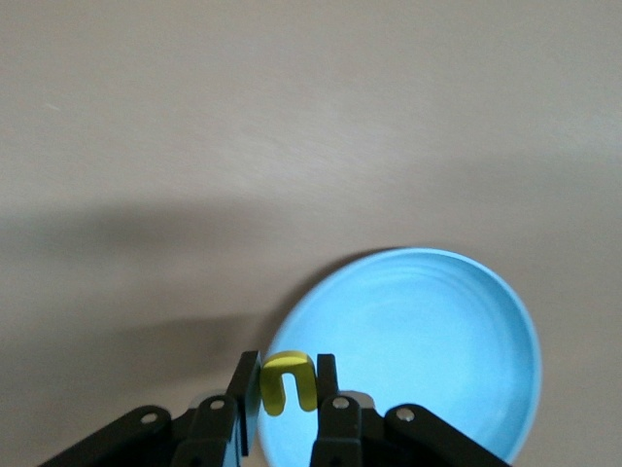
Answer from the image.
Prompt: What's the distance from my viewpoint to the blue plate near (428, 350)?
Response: 26.8 centimeters.

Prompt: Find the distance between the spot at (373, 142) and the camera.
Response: 24.9 centimeters.

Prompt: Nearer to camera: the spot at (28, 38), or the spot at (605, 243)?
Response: The spot at (28, 38).

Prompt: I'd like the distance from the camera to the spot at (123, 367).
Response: 23.4 centimeters.

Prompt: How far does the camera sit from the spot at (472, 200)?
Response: 26.7 centimeters.

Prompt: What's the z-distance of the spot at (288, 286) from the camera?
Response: 24.8 centimeters.

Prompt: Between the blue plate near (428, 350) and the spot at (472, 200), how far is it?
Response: 11.1 centimeters.

